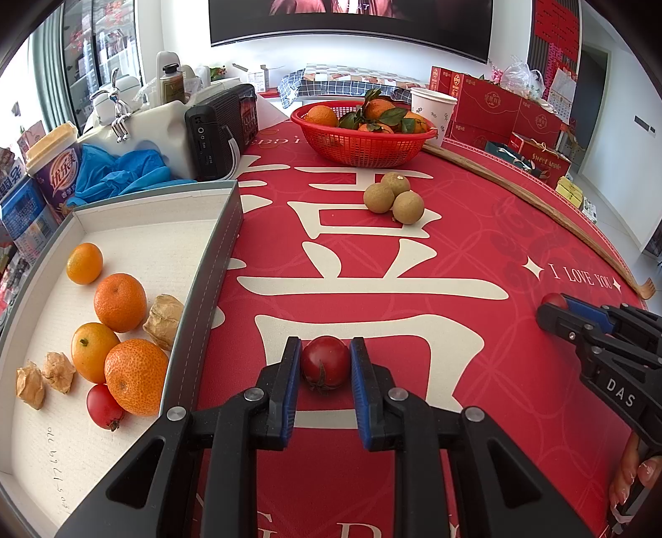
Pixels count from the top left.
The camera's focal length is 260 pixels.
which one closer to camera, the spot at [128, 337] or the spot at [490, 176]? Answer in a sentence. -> Pretty sure it's the spot at [128, 337].
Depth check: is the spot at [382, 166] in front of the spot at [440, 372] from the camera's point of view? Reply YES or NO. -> NO.
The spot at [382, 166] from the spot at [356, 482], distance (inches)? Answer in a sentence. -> My estimate is 10.7 in.
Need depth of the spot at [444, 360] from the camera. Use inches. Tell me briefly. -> Looks like 4.8 in.
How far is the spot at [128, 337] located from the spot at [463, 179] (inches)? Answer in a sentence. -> It comes to 14.0 in.
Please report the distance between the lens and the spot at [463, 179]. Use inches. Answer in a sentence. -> Its depth is about 10.6 in.
